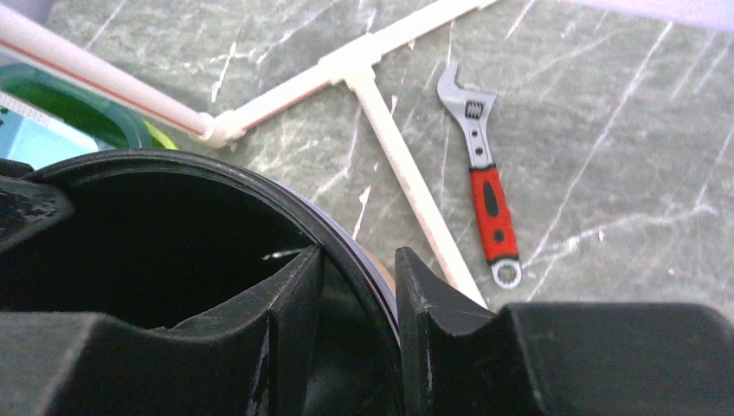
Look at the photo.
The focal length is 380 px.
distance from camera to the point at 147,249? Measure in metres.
0.203 metres.
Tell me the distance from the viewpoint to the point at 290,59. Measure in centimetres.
46.8 centimetres.
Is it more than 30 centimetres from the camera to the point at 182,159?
No.
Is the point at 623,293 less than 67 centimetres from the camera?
Yes.
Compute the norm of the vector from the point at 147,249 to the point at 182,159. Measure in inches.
3.1 inches.
